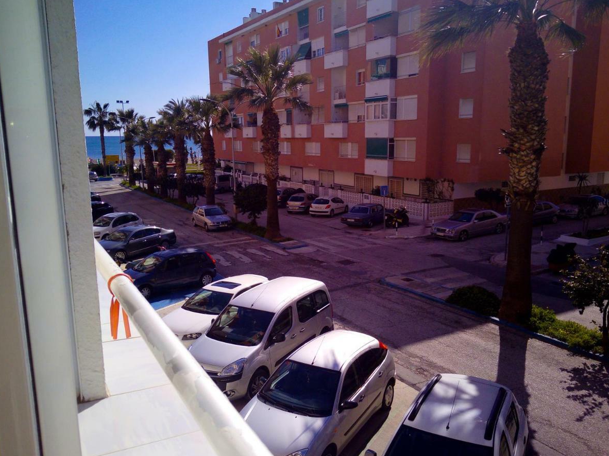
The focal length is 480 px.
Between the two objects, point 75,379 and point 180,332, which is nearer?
point 75,379

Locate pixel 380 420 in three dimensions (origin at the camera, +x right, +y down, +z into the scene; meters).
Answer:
(1.32, 3.35, 8.31)

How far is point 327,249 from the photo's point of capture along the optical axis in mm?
22387

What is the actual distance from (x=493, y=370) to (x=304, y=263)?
10577 millimetres

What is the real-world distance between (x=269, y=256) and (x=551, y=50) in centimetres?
2221

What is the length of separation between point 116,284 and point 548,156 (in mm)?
34740

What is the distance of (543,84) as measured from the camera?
12.0m

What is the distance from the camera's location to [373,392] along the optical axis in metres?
8.04

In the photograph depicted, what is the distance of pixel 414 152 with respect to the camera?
2999 centimetres

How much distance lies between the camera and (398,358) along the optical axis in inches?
428

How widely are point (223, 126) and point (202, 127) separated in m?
1.67

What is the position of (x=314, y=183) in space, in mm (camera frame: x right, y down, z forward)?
(824, -3870, 41529)

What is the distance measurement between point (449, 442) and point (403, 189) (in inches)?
1083

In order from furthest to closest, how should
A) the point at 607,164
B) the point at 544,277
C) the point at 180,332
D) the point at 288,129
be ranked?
the point at 288,129, the point at 607,164, the point at 544,277, the point at 180,332

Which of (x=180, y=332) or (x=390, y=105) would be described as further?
(x=390, y=105)

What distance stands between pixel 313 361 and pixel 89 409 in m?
6.25

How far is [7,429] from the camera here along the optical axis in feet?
3.10

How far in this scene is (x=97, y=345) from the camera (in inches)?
73.7

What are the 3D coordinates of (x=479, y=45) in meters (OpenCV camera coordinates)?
(9.79, -10.23, 26.67)

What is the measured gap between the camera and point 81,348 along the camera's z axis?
1.85 m

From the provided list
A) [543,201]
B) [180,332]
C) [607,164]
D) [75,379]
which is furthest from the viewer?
[607,164]

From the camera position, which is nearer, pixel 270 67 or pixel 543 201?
pixel 270 67

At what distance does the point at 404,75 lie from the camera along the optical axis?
3009cm
